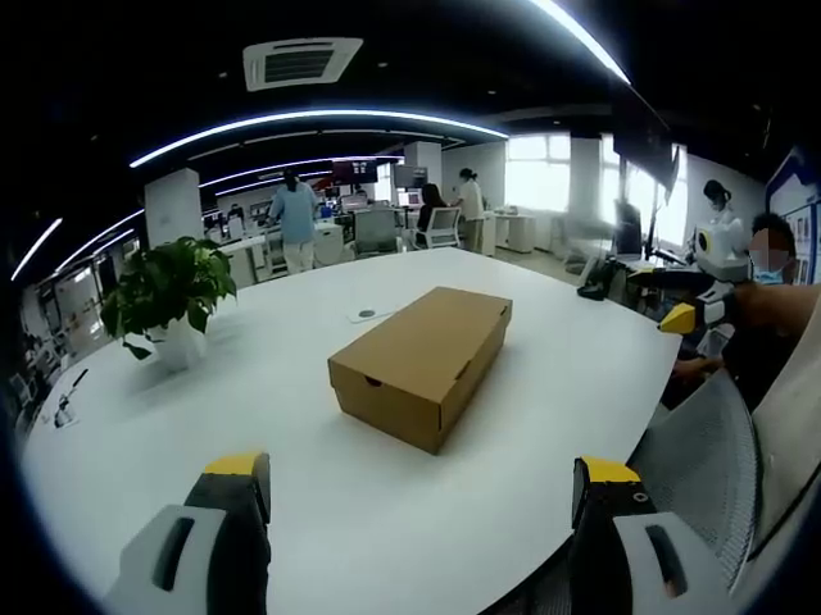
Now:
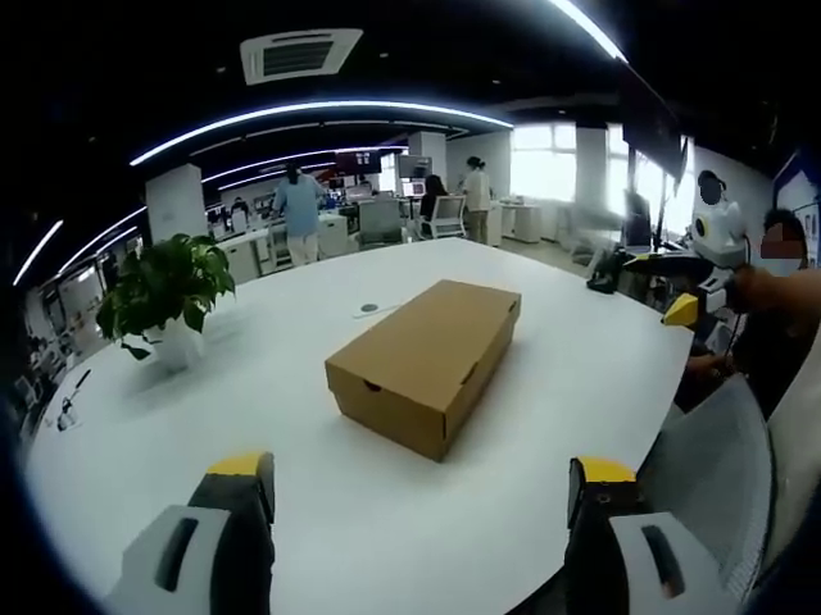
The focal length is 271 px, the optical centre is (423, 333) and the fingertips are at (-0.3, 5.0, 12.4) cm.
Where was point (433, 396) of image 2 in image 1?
[429, 389]
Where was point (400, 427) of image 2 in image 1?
[398, 421]
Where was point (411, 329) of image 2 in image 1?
[408, 331]
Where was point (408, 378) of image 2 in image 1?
[406, 374]
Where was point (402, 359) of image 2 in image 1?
[400, 357]
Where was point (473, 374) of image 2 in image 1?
[467, 371]
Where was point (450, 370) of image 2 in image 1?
[445, 368]
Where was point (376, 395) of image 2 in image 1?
[376, 390]
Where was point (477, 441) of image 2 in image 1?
[471, 438]
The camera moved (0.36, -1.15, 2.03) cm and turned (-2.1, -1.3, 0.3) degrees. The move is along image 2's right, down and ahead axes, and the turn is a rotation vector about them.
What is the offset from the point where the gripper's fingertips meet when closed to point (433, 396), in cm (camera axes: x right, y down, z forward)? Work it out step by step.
Same point in image 1: (429, 389)
Lens distortion: small
With the camera's turn undone = (429, 389) rotated by (2.1, 1.3, -0.3) degrees = (435, 379)
Parallax in y = 379 - 396 = -17 px
Pixels from centre = 379 - 333 = 46 px
Depth = (focal length * move down - pixels from centre * move ahead) / parallax = (271 * (-1.15) - 46 * 2.03) / (-17) = (-311.65 - 93.38) / (-17) = -405.03 / (-17) = 23.8 cm
Right of the camera = (x - centre x) * depth / focal length = (433 - 423) * 23.8 / 271 = 0.9 cm
Down from the camera = (y - centre y) * depth / focal length = (396 - 333) * 23.8 / 271 = 5.5 cm
From the fingertips = (right, down, depth) - fingertips = (0.9, 5.5, 23.8) - (-0.3, 5.0, 12.4) = (1.2, 0.5, 11.4) cm
Would the fingertips close on that exact spot? no
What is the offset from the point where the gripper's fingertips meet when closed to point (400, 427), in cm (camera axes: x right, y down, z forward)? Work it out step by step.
Same point in image 1: (398, 421)
Lens distortion: small
With the camera's turn undone = (398, 421) rotated by (2.1, 1.3, -0.3) degrees = (405, 410)
Parallax in y = 410 - 427 = -17 px
Pixels from centre = 410 - 333 = 77 px
Depth = (focal length * move down - pixels from centre * move ahead) / parallax = (271 * (-1.15) - 77 * 2.03) / (-17) = (-311.65 - 156.31) / (-17) = -467.96 / (-17) = 27.5 cm
Right of the camera: about -2.4 cm
Down from the camera: about 10.0 cm
From the fingertips = (right, down, depth) - fingertips = (-2.4, 10.0, 27.5) - (-0.3, 5.0, 12.4) = (-2.1, 5.0, 15.1) cm
Would the fingertips close on that exact spot? no
